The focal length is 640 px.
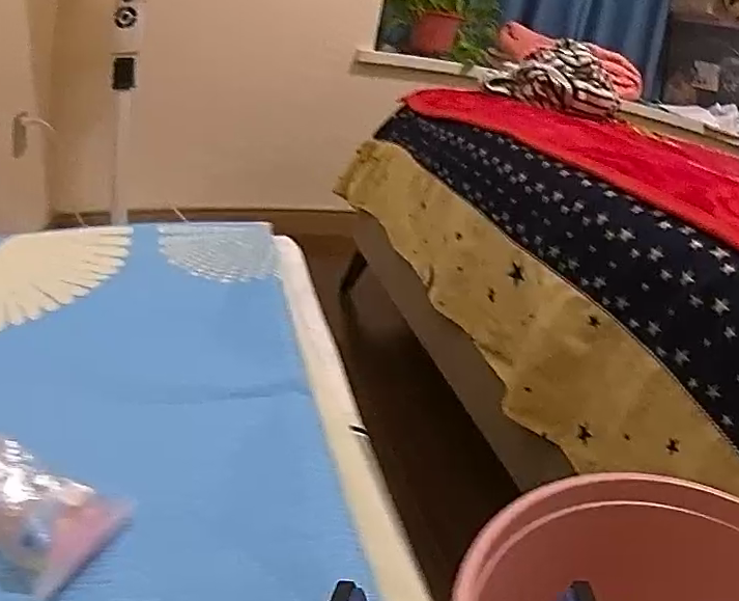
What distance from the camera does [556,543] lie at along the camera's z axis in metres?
0.31

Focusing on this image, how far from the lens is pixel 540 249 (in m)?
0.60

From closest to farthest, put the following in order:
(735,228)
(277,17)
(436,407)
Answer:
(735,228) → (436,407) → (277,17)

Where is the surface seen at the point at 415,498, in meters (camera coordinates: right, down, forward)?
(0.061, 0.272, 0.850)

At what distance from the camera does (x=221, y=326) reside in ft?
1.34

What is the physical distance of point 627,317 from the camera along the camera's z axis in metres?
0.46

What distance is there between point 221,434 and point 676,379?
302 mm

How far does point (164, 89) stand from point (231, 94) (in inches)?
6.48

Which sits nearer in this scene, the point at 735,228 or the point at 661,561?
the point at 661,561

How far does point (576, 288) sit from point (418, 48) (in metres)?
1.46

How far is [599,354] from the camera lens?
0.49 m

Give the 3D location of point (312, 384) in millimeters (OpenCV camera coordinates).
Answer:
(-32, 47, 360)

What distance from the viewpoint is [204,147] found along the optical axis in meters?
1.52

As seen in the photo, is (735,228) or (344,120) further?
(344,120)

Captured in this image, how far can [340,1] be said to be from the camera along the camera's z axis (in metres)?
1.46

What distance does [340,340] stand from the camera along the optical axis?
4.003ft

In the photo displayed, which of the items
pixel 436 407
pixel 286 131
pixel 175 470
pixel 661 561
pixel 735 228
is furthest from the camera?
pixel 286 131

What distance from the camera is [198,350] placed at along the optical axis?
0.38 metres

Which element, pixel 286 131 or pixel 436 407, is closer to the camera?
pixel 436 407

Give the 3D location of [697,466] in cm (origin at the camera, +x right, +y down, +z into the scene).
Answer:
(21.8, 10.5, 37.7)

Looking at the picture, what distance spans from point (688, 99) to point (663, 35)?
30.0 cm

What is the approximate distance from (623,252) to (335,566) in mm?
357

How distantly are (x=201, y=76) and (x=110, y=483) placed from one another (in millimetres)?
1353
